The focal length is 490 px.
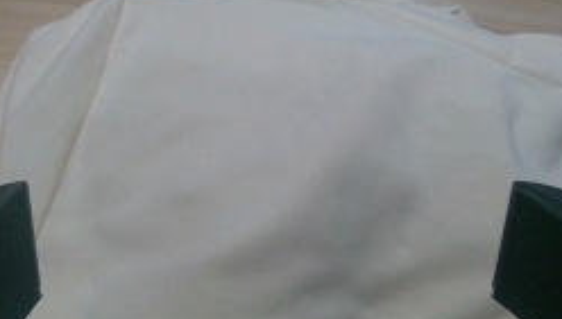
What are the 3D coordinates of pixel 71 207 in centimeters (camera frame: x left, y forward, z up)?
(6.6, 14.8, -1.5)

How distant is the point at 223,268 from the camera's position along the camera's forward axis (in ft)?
0.452

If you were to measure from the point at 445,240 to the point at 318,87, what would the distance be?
0.064 meters

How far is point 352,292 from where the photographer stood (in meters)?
0.152

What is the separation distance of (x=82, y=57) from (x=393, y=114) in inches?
4.35

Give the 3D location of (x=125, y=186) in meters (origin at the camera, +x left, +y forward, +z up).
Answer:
(0.049, 0.150, -0.009)

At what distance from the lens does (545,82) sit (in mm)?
189

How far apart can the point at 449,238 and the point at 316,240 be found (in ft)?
0.147

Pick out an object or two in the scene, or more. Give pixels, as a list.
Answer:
- cloth [311, 157]

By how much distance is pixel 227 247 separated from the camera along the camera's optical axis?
0.459ft

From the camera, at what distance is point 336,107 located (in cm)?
16.3

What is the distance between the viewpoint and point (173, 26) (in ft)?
0.599

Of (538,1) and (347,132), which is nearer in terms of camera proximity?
(347,132)

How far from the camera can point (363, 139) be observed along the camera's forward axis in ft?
0.526

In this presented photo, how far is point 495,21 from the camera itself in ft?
0.819
